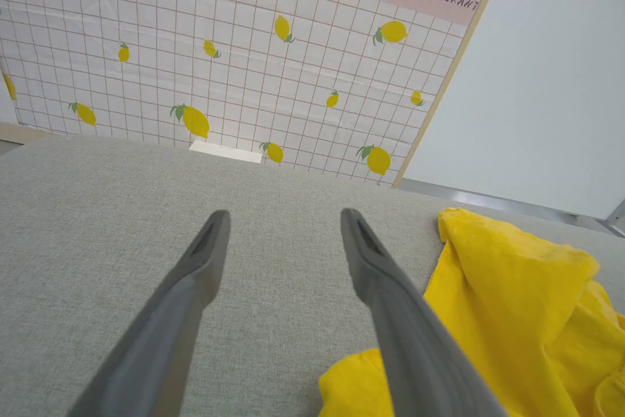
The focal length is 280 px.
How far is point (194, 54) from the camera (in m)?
0.74
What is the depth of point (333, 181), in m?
0.39
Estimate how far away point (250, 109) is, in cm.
81.9
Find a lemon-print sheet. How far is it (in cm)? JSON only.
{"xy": [294, 80], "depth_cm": 77.3}
